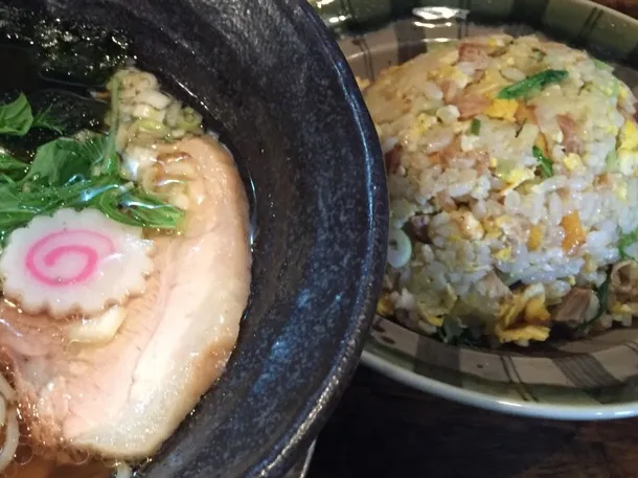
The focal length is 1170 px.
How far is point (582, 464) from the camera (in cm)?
31.9
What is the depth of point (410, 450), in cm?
31.9
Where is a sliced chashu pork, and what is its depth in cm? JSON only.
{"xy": [150, 328], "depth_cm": 29.5}
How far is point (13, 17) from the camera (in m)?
0.353
